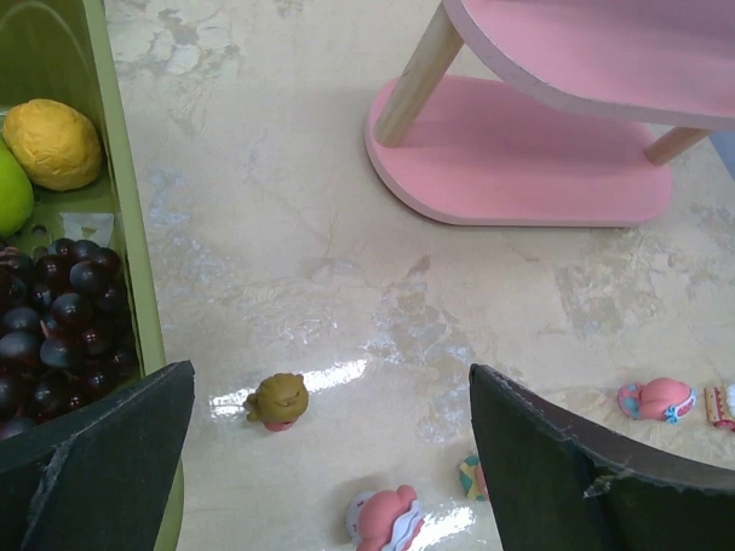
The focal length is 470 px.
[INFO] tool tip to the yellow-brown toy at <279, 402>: 18.4 centimeters.
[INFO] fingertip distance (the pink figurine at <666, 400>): 40.8 centimeters.
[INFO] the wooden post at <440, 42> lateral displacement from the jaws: Right by 7.3 centimeters.
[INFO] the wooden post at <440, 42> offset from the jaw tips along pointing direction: 28.9 centimeters.
